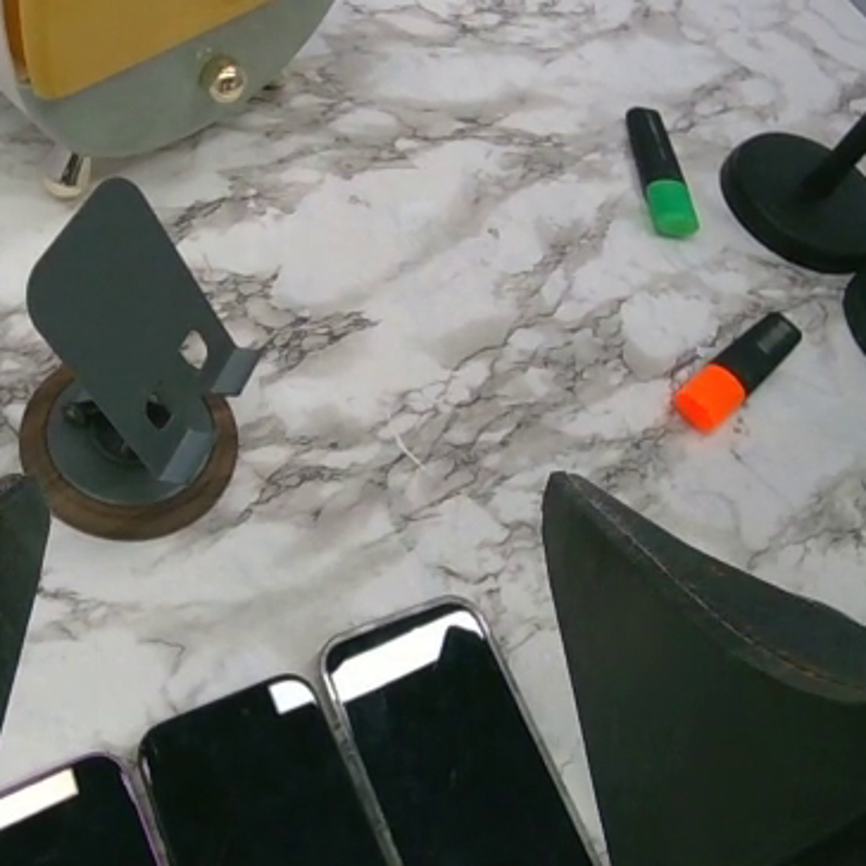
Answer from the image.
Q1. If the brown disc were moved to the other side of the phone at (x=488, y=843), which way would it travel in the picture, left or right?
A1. Right

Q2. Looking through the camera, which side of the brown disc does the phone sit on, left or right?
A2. Right

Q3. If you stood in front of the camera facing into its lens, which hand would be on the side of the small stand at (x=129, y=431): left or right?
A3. Right

